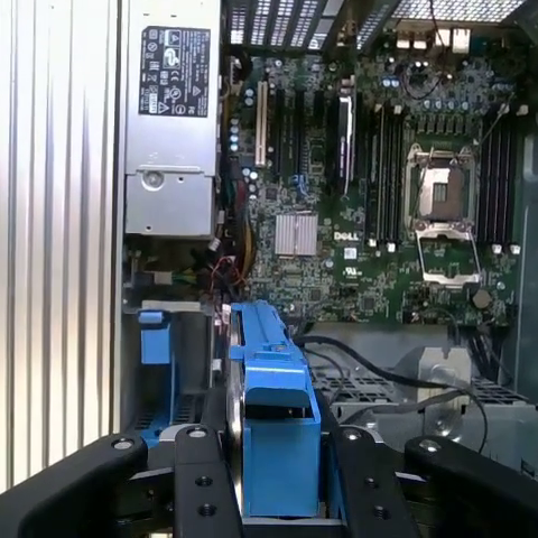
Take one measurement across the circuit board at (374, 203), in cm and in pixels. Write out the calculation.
Physical size: about 28.4 cm
Opposite edges: (374, 56), (374, 322)
Size in pixels = 322 - 56 = 266 px
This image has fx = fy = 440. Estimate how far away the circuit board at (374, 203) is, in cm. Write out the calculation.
Distance from the camera = focal length * physical size / size in pixels = 440 * 28.4 / 266 = 47.0 cm
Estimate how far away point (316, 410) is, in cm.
12.3
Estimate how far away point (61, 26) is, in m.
0.47
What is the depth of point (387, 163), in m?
0.47
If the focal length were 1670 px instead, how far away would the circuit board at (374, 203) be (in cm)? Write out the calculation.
Distance from the camera = focal length * physical size / size in pixels = 1670 * 28.4 / 266 = 178.3 cm
